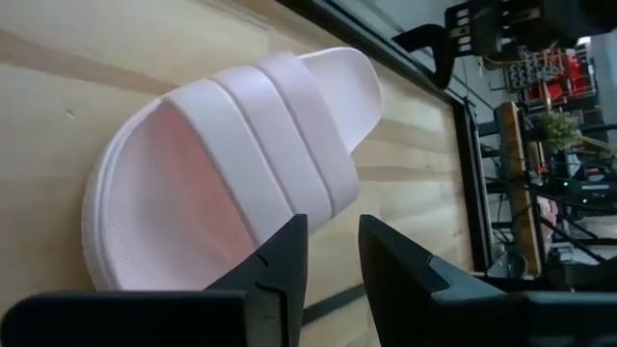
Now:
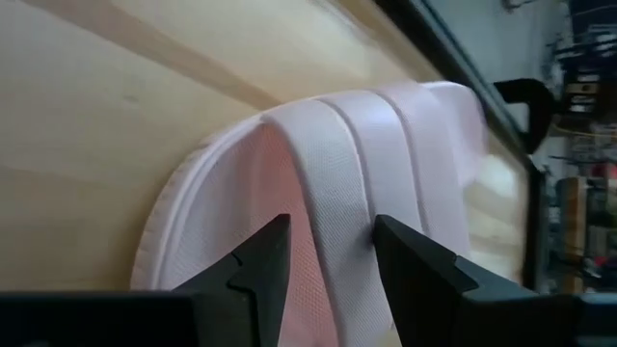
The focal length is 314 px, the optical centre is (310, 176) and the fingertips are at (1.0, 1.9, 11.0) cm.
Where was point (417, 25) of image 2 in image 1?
[307, 6]
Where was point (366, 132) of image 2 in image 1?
[249, 103]
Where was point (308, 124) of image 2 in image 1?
[200, 101]
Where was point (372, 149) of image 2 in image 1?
[257, 116]
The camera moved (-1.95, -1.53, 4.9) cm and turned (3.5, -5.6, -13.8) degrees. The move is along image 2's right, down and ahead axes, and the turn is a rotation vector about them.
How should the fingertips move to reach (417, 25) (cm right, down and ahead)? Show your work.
Match in image 1: (307, 6)
Lens distortion: small
Corrected for the turn = (307, 6) rotated by (-3.5, 5.6, 13.8) degrees = (375, 36)
Shift in x = 375 − 417 = -42 px
Pixels from centre = 375 − 310 = 65 px
Depth = (focal length × move right − pixels from centre × move ahead) / shift = (314 × (-1.95) − 65 × 4.9) / (-42) = (-612.3 − 318.5) / (-42) = -930.8 / (-42) = 22.2 cm
Right of the camera = (x − centre x) × depth / focal length = (417 − 310) × 22.2 / 314 = 7.6 cm
Down from the camera = (y − centre y) × depth / focal length = (25 − 176) × 22.2 / 314 = -10.7 cm
Offset = (right, down, depth) − fingertips = (7.6, -10.7, 22.2) − (1.0, 1.9, 11.0) = (6.6, -12.6, 11.2) cm
Is that point where the fingertips would close? no
